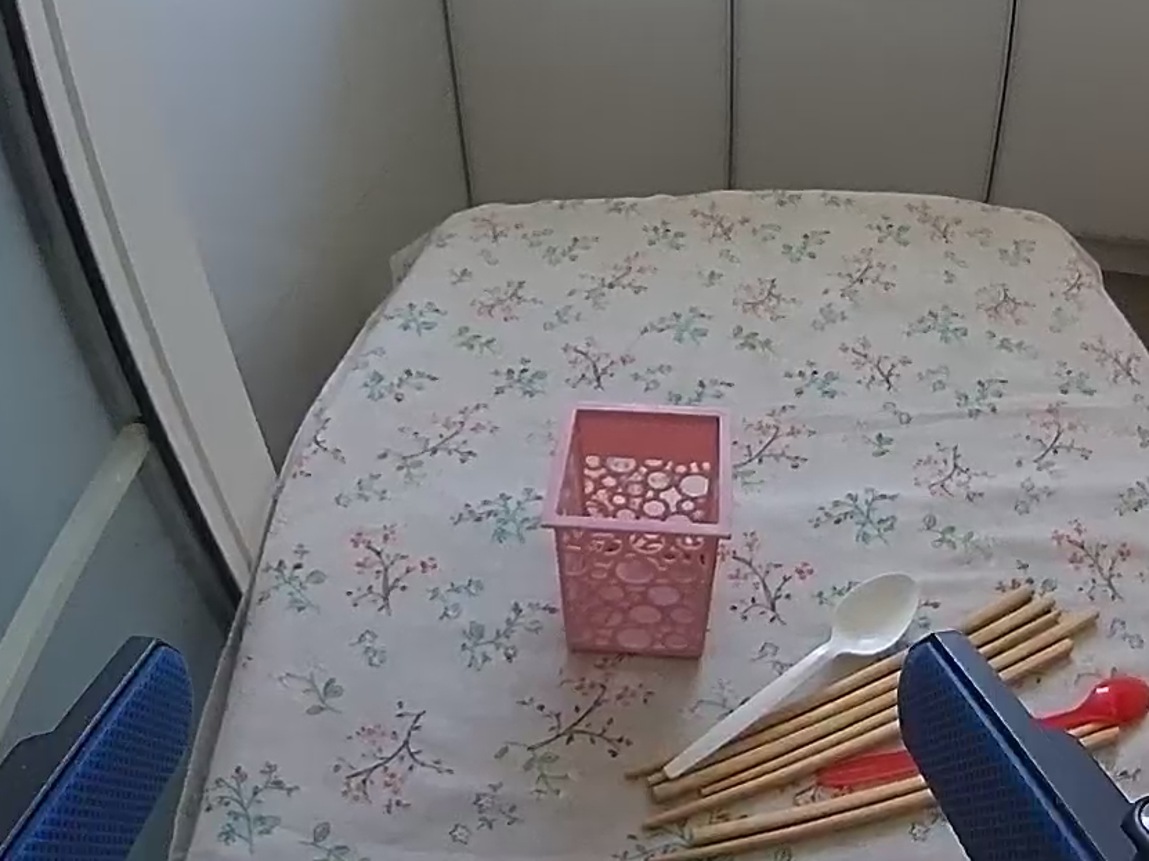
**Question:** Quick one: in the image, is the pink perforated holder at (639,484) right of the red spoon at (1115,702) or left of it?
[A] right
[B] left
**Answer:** [B]

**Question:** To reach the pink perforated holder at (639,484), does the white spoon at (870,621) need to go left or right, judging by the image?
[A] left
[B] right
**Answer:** [A]

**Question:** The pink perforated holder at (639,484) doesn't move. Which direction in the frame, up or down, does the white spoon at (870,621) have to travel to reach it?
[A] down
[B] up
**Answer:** [B]

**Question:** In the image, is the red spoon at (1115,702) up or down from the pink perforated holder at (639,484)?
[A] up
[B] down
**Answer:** [B]

